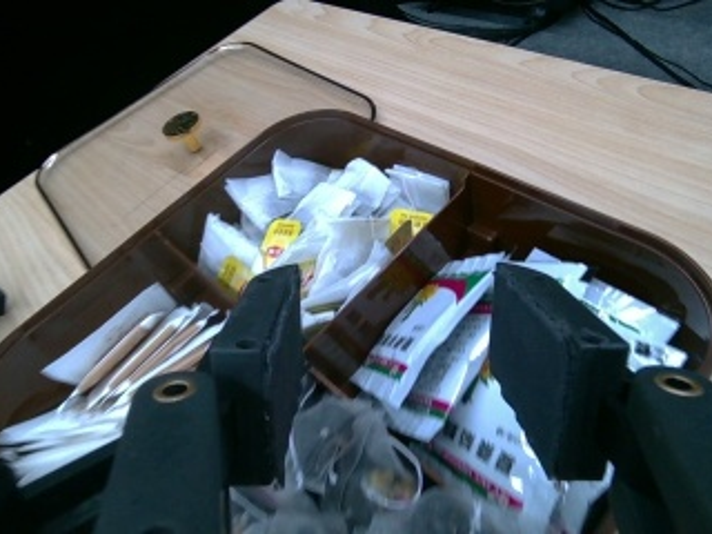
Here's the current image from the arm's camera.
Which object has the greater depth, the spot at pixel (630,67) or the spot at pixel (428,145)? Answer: the spot at pixel (630,67)
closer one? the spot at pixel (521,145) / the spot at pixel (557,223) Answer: the spot at pixel (557,223)
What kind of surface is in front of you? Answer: It is a table or desk top with a light wood-grain finish.
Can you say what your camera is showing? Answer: It shows my two dark gripper fingers above a brown divided tray filled with tea bags, white packets and thin wrapped sticks.
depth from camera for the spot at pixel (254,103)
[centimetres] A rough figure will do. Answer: roughly 44 cm
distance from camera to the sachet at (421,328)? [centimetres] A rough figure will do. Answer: roughly 22 cm
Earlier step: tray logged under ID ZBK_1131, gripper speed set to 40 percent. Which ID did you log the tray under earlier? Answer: ZBK_1131
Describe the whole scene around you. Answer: A glossy brown tray with several compartments holds tea bags with yellow tags, white printed packets, thin wrapped sticks and some small translucent items. A clear lid with a gold-coloured knob lies beside it on the light wood surface. My dark gripper fingers reach in from the near side, and some black cables are visible in the background.
